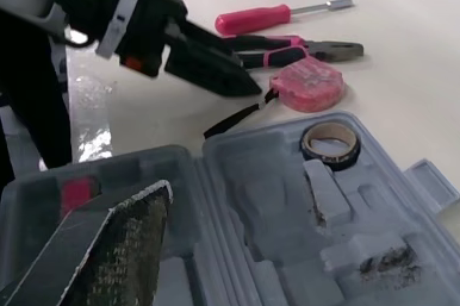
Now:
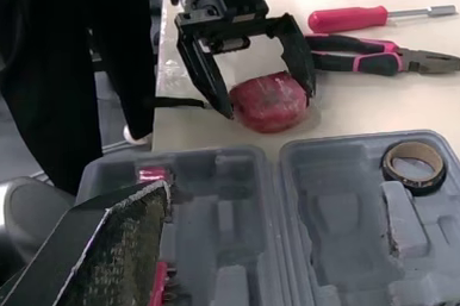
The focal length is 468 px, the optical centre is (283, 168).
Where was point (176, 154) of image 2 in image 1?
[99, 164]
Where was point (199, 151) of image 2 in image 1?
[122, 159]
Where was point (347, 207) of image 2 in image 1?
[273, 189]
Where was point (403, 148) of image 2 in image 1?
[318, 129]
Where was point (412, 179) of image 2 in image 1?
[330, 155]
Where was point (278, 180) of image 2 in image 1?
[204, 174]
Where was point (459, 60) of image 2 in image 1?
[360, 46]
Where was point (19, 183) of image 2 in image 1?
out of view
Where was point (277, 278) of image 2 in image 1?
[214, 263]
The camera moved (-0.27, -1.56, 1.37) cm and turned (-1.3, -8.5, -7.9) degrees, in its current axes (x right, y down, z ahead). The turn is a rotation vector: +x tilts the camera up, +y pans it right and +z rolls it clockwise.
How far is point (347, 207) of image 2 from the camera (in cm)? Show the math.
In image 1: (273, 189)
Lens distortion: small
Without the rotation = (273, 189) rotated by (1.3, 8.5, 7.9) degrees = (340, 182)
Parallax in y = 182 - 207 = -25 px
Pixels from centre = 182 - 168 = 14 px
Depth = (focal length * move down - pixels from centre * move ahead) / parallax = (468 * (-1.56) - 14 * 1.37) / (-25) = (-730.08 - 19.18) / (-25) = -749.26 / (-25) = 30.0 cm
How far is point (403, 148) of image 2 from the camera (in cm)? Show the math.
In image 1: (318, 129)
Lens distortion: small
Without the rotation = (318, 129) rotated by (1.3, 8.5, 7.9) degrees = (395, 127)
Parallax in y = 127 - 148 = -21 px
Pixels from centre = 127 - 168 = -41 px
Depth = (focal length * move down - pixels from centre * move ahead) / parallax = (468 * (-1.56) - (-41) * 1.37) / (-21) = (-730.08 - (-56.17)) / (-21) = -673.91 / (-21) = 32.1 cm
